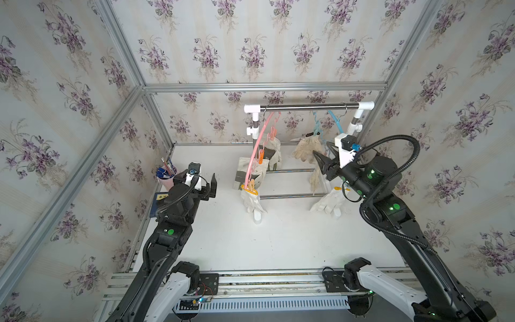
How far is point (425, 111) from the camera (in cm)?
79.4
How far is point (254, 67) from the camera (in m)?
0.94
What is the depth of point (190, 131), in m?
1.20
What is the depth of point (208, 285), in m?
0.74
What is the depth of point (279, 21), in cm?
79.5
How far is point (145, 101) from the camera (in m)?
0.99
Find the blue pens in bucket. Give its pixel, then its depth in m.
(168, 171), 0.983 m
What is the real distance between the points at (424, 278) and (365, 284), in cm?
23.9
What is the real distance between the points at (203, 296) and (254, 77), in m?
0.96
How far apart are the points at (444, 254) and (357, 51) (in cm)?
87.9
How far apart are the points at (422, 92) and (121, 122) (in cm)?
122.3
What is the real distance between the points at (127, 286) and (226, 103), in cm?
92.2
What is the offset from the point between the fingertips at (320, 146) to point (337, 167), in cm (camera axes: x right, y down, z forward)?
2.2, 6.3, -8.5
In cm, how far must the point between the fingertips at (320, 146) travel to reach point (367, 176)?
18.4
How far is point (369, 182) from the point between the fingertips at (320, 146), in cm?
19.4
